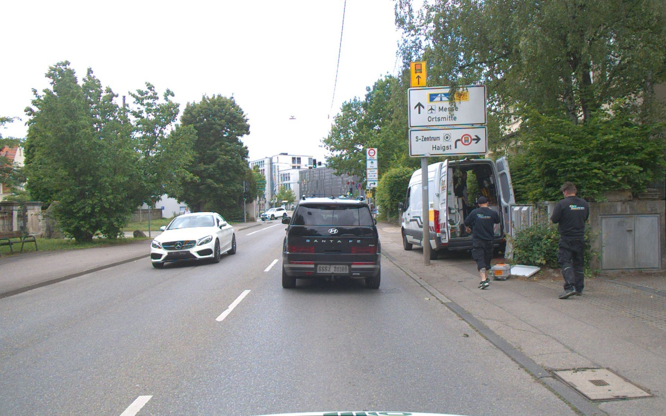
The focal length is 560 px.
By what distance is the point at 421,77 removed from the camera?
14616 millimetres

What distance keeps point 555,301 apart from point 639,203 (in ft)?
13.2

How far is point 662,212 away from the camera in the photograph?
11.3m

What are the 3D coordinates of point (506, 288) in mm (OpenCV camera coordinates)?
(3034, 1451, 10090)

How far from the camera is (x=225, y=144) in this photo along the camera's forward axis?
49840mm

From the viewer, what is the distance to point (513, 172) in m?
14.6

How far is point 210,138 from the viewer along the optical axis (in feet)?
165

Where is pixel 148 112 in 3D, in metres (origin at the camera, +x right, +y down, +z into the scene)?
(-9.09, -4.21, 26.80)

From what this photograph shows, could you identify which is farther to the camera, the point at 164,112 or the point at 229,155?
the point at 229,155

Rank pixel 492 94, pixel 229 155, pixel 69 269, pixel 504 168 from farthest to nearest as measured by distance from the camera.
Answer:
pixel 229 155 > pixel 492 94 > pixel 69 269 > pixel 504 168

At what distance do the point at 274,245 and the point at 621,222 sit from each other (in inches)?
547

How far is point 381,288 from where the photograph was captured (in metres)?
10.7

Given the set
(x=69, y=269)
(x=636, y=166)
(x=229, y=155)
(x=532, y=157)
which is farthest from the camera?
(x=229, y=155)

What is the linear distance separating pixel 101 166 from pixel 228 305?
16.9 metres

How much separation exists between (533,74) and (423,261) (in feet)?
17.8

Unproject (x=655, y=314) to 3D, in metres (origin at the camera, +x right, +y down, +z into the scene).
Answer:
(4.21, 1.40, 7.46)

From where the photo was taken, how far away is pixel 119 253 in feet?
68.4

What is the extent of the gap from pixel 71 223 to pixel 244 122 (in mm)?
29639

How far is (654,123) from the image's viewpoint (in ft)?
39.1

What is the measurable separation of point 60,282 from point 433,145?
9.80m

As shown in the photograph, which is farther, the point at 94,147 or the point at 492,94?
the point at 94,147

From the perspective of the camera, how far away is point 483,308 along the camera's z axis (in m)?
8.32

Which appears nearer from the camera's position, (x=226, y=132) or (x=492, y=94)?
(x=492, y=94)
